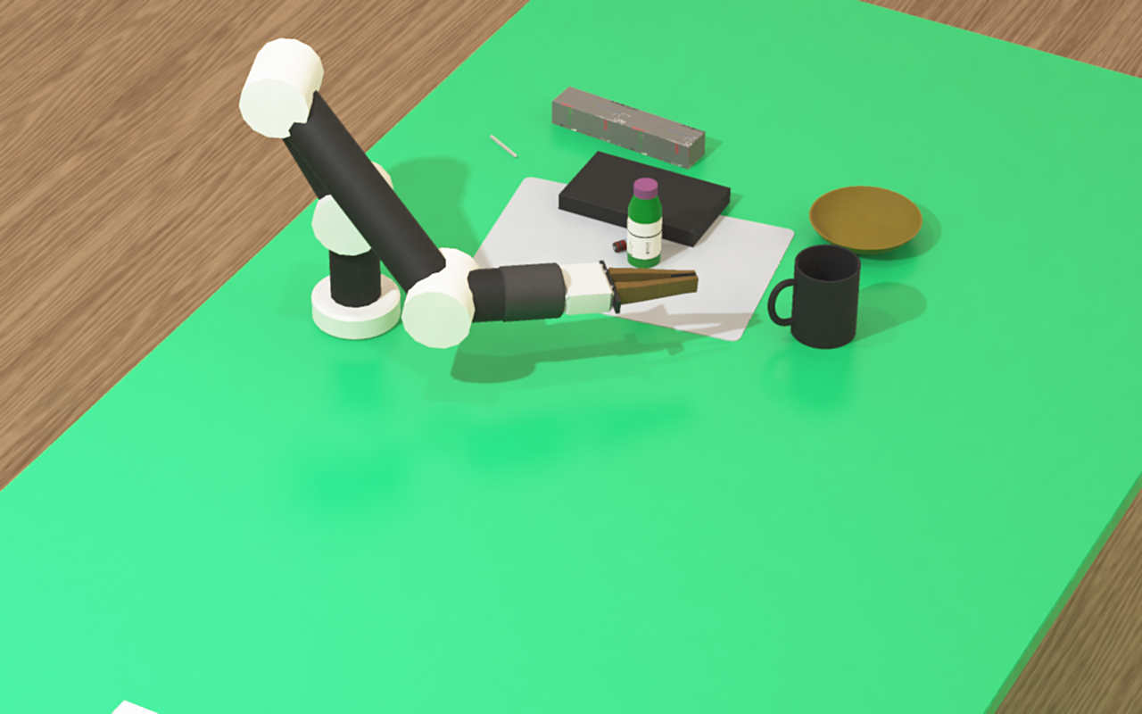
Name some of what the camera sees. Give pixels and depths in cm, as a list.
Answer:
- box (628, 128): 461.9 cm
- mug (822, 296): 423.4 cm

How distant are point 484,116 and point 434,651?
1097mm

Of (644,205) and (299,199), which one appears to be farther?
(299,199)

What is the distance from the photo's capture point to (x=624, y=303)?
418.8 centimetres

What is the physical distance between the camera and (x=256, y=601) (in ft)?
12.747

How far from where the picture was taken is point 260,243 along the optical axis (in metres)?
5.815

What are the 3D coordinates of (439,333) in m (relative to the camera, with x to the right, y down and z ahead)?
(-0.157, -0.028, 4.125)

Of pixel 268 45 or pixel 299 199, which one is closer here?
pixel 268 45

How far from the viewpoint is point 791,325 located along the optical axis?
14.108 ft

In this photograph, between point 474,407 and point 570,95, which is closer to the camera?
point 474,407

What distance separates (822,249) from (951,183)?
0.366 meters

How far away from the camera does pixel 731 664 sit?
3809mm

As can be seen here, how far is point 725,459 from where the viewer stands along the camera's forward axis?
13.459ft

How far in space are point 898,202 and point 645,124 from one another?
366 millimetres

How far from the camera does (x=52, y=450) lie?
4103 mm

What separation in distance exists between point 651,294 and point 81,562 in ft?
2.530

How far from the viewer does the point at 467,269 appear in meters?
4.142

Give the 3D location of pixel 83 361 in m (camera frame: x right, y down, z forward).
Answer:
(-0.783, 0.008, 5.541)
